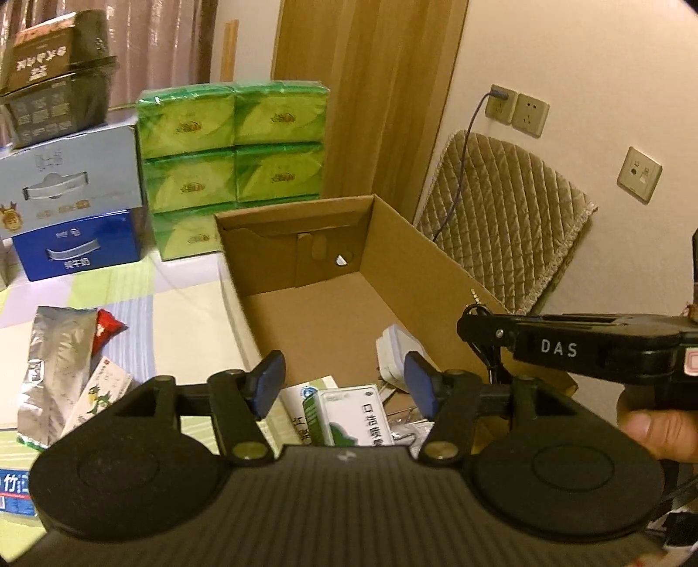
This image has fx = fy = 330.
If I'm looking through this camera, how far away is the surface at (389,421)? 30.3 cm
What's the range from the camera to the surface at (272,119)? 40.0 cm
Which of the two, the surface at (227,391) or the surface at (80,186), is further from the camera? the surface at (80,186)
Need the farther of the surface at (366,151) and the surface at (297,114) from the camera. the surface at (366,151)
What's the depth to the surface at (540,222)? 60.3 cm
